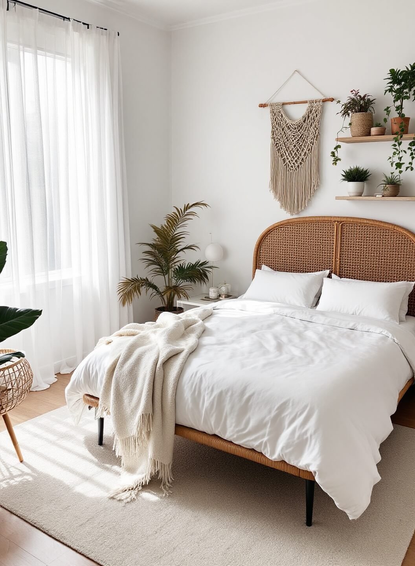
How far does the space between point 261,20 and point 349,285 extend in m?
2.37

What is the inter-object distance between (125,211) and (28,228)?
3.34 feet

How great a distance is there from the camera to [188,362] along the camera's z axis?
2.60 meters

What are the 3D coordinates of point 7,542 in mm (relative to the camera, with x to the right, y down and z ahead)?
(-833, 1078, 2121)

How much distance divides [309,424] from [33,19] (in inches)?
126

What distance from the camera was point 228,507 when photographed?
2338mm

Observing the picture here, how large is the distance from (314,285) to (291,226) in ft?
2.09

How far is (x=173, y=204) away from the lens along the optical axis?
5109 mm

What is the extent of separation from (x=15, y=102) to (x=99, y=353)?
6.05ft

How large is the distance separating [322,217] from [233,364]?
2023mm

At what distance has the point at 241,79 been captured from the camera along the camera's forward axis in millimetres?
4477

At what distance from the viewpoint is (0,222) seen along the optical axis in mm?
3414

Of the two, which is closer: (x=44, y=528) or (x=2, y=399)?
(x=44, y=528)

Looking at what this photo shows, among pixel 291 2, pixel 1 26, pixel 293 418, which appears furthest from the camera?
pixel 291 2

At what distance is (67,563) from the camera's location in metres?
1.99

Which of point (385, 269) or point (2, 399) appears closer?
point (2, 399)

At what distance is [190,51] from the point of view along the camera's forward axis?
476cm

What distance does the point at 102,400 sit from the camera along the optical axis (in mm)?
2654

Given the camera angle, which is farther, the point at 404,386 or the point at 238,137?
the point at 238,137

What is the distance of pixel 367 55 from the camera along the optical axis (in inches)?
150

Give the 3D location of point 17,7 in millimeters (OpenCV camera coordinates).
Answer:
(-1265, -1835, 3395)

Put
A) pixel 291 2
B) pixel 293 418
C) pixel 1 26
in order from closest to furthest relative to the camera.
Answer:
pixel 293 418
pixel 1 26
pixel 291 2

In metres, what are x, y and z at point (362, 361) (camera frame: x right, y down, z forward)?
(0.79, 0.40, 2.62)
